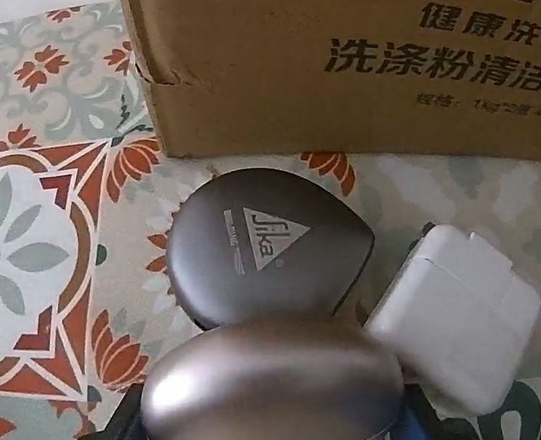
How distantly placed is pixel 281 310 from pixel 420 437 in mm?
46

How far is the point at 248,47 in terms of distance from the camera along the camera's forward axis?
0.109m

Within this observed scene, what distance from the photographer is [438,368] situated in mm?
103

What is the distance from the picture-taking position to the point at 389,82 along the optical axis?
12.4 cm

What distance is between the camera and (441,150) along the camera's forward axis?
159 millimetres

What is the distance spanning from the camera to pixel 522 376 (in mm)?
128

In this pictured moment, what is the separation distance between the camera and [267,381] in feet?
0.277

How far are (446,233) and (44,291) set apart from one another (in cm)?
12.8

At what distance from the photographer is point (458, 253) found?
0.116 metres

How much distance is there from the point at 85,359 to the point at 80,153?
0.079m

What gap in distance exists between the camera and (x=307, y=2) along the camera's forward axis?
3.79 inches

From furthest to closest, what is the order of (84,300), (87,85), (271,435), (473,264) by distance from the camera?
(87,85) → (84,300) → (473,264) → (271,435)

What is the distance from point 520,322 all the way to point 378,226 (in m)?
0.059

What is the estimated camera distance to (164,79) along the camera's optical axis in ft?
0.390

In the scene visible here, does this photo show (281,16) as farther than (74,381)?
No

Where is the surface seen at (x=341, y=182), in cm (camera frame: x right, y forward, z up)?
(2.5, 15.8, 1.4)

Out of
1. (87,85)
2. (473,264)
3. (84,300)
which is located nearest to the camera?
(473,264)

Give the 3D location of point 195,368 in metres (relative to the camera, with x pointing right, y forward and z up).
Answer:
(-0.015, 0.086, -0.029)

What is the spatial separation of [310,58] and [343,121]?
3.2 centimetres

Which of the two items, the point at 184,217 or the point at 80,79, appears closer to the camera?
the point at 184,217

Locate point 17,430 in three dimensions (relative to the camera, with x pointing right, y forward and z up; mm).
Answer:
(-81, 115, -64)

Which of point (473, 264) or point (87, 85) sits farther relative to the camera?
point (87, 85)

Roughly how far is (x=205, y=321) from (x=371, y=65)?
0.082m
